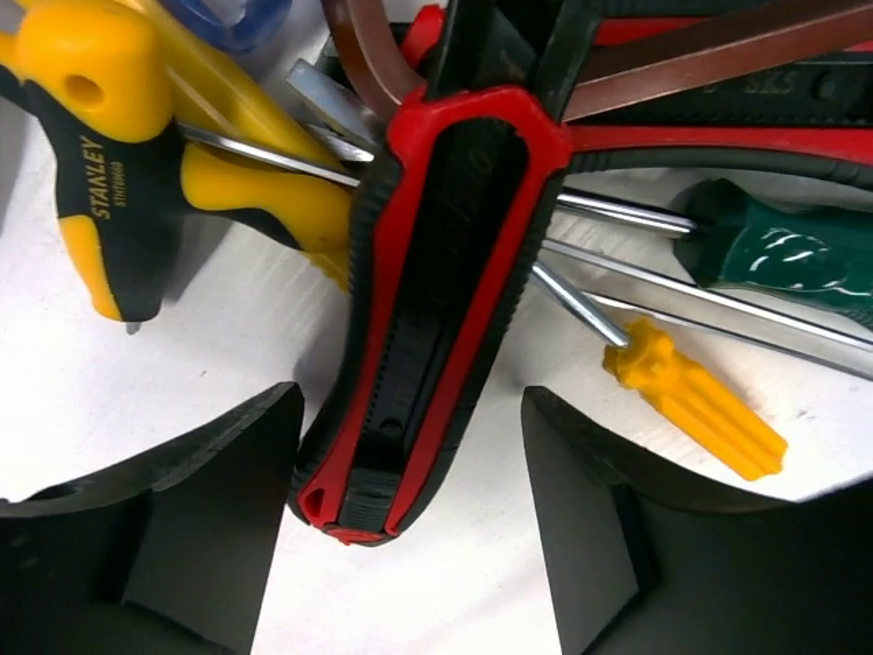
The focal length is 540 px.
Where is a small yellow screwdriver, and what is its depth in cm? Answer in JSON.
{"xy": [697, 410], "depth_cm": 13.6}
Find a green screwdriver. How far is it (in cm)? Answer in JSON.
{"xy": [791, 253], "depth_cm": 11.0}
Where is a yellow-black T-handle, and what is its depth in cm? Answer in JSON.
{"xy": [96, 152], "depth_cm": 8.5}
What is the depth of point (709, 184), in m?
0.12
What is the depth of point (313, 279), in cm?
13.6
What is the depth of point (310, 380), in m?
0.15
